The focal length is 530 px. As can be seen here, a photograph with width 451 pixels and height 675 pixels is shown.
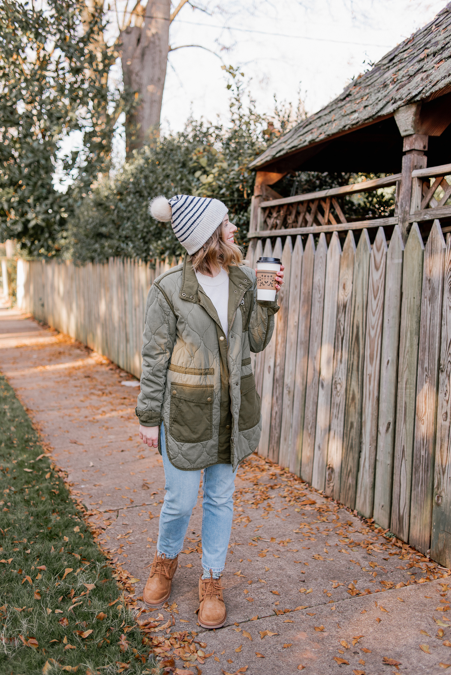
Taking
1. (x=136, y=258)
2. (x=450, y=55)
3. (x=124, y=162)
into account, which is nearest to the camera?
(x=450, y=55)

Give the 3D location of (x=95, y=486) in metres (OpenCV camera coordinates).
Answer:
(-1.06, 1.21, 4.36)

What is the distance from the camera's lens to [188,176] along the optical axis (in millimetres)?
7110

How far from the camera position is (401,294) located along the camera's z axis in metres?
3.42

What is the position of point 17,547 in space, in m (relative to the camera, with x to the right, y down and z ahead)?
(-1.25, 1.27, 3.22)

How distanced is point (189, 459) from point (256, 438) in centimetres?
40

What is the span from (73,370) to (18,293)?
1387 cm

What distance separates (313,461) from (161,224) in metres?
4.90

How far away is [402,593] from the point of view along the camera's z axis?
112 inches

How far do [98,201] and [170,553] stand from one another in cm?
865

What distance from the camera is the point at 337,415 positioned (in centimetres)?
398

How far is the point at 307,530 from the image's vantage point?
3.60 m

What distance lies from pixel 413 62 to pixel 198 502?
3658mm

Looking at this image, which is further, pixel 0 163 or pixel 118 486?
pixel 0 163

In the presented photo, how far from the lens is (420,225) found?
3700mm

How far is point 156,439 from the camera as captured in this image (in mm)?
2570

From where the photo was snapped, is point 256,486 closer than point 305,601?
No

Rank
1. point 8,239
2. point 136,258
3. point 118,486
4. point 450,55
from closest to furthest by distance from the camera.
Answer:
point 450,55, point 118,486, point 136,258, point 8,239

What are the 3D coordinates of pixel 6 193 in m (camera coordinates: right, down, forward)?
(-4.72, -3.11, 11.49)

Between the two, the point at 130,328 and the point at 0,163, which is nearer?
the point at 130,328

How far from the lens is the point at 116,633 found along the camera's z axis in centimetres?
247

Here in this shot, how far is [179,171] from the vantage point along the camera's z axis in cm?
737

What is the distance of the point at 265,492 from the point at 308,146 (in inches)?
114
